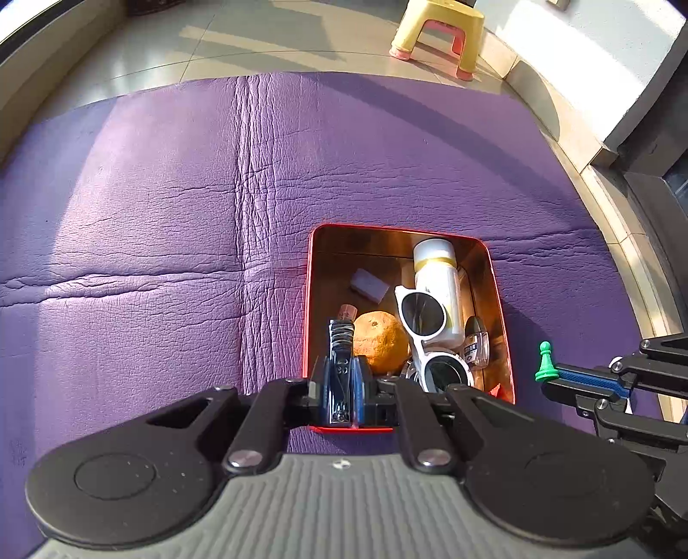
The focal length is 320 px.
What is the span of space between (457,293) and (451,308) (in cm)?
2.0

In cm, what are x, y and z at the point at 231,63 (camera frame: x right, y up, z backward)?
(-25.6, 51.2, -57.9)

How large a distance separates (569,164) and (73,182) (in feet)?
3.32

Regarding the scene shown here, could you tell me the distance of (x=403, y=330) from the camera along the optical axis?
276 millimetres

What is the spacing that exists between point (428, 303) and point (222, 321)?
20.3 cm

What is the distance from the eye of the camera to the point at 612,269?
1.440ft

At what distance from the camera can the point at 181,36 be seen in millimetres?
668

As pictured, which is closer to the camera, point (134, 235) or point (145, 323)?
point (145, 323)

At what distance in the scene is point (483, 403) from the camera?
3.54 inches

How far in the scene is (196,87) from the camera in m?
0.49

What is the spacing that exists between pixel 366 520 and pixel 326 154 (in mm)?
454

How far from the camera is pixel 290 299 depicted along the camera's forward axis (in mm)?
333

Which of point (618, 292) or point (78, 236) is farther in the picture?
point (618, 292)

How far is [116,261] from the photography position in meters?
0.32

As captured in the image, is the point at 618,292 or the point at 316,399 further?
the point at 618,292

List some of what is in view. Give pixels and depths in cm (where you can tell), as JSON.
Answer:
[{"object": "green pawn", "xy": [545, 361], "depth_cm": 17.7}, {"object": "small glass bottle", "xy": [475, 344]}, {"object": "purple mat", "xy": [150, 214], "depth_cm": 35.6}, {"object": "yellow stool", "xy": [438, 30]}, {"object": "metal nail clipper", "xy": [341, 344], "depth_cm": 15.5}, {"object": "white bottle", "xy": [437, 283], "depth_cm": 30.3}]

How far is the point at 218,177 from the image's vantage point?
0.40 meters

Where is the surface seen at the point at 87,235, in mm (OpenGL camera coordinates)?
(-343, 70, -329)
